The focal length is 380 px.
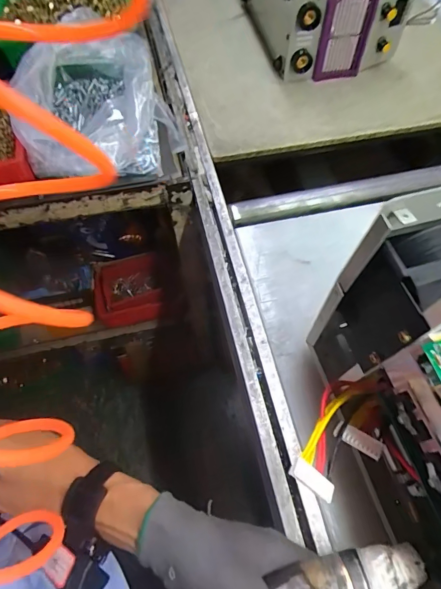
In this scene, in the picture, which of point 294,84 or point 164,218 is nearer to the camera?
point 294,84

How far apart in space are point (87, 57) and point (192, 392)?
0.88 meters

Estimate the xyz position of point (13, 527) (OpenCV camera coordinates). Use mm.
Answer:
(-175, 197, 333)

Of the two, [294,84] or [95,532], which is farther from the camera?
[294,84]

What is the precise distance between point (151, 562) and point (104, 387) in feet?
2.85

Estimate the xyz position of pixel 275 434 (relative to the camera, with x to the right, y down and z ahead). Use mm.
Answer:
(59, 149, 411)

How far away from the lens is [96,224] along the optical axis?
87.4cm

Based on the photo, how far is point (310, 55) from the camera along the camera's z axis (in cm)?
66.6

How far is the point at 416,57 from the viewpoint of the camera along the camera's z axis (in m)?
0.72

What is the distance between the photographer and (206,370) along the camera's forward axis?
1.12 metres

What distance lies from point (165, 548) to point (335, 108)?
2.327 feet

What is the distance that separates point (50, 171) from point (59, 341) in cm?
44.9

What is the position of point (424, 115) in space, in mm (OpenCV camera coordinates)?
(367, -321, 670)

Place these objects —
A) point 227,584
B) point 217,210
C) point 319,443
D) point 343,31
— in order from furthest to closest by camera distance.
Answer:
1. point 343,31
2. point 217,210
3. point 319,443
4. point 227,584

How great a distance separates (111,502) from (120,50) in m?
0.59

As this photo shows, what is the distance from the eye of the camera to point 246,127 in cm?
64.9

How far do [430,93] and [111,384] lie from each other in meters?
1.04

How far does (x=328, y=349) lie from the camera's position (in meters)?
0.43

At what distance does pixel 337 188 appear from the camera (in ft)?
1.98

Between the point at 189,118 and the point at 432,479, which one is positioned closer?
the point at 432,479

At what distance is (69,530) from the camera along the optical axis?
337 millimetres

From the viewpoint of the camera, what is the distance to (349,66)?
0.70 meters

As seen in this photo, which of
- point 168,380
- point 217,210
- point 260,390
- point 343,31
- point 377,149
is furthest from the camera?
point 168,380
